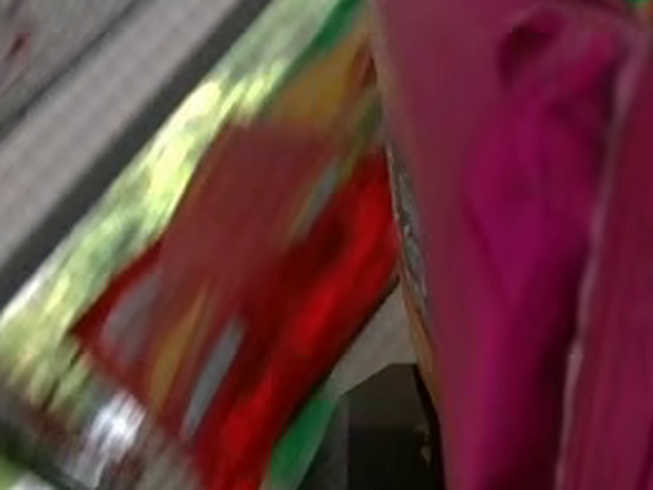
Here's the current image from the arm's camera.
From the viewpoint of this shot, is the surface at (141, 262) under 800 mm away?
yep

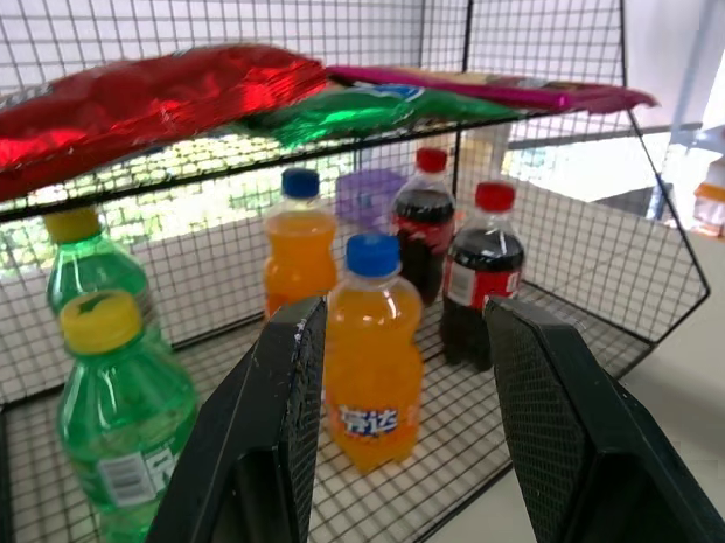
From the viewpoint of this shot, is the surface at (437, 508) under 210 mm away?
nope

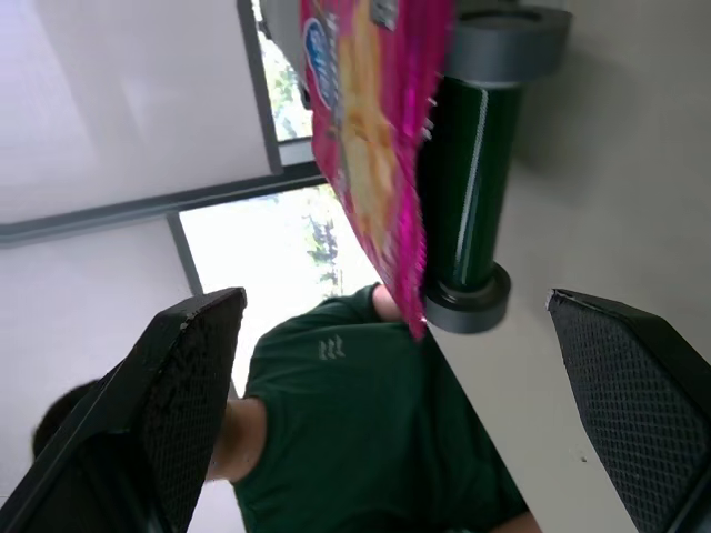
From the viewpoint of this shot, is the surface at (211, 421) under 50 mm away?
nope

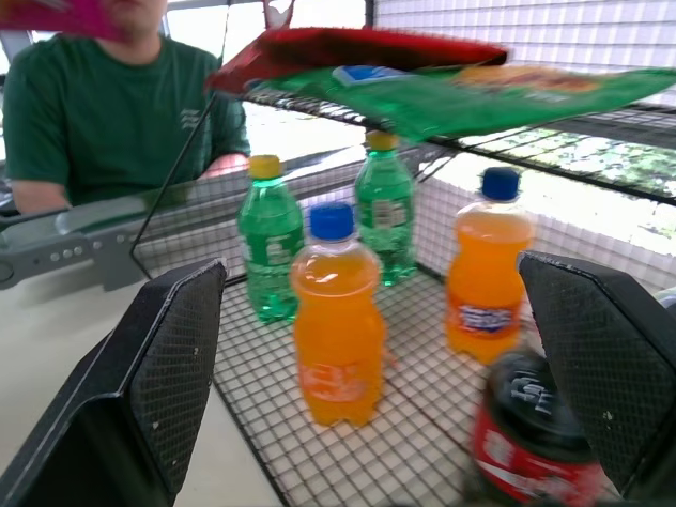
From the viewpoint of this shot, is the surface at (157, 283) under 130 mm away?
yep

